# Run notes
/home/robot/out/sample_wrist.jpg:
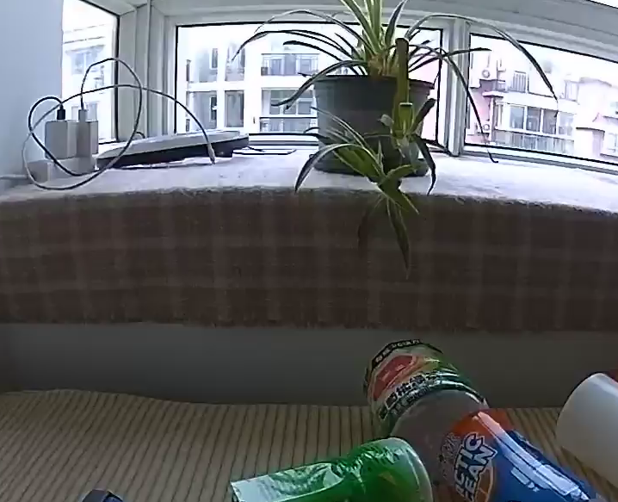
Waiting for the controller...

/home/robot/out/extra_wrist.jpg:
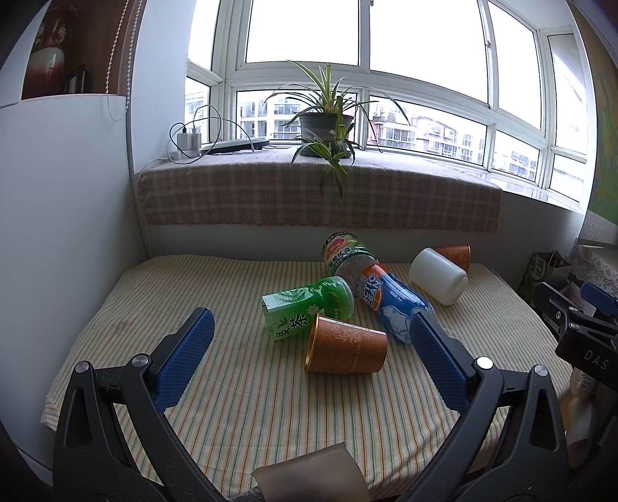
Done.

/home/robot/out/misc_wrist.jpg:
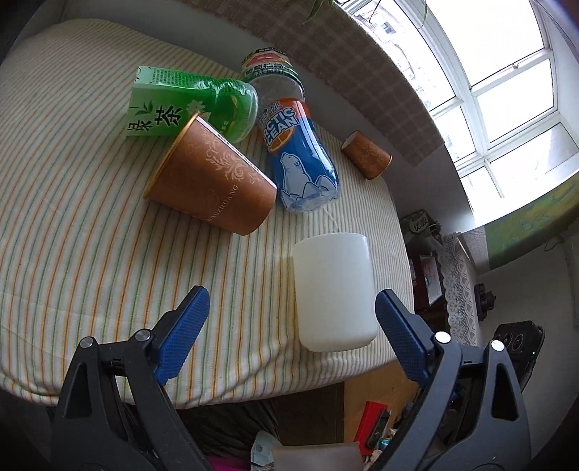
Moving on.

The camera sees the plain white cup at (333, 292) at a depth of 16.7 centimetres.
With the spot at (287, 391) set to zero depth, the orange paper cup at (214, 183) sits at -3.4 centimetres.
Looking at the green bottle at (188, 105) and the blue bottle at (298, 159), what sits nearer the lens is the green bottle.
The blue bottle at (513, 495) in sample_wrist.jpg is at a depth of 28.0 centimetres.
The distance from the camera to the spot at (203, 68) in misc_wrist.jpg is 24.2 centimetres.
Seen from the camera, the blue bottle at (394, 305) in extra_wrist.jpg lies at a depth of 30.0 centimetres.
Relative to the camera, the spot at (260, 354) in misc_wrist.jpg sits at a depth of 16.2 centimetres.
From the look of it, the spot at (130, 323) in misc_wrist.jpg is 11.1 centimetres from the camera.
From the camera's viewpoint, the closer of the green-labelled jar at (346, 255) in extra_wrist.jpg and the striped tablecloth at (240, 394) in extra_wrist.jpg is the striped tablecloth.
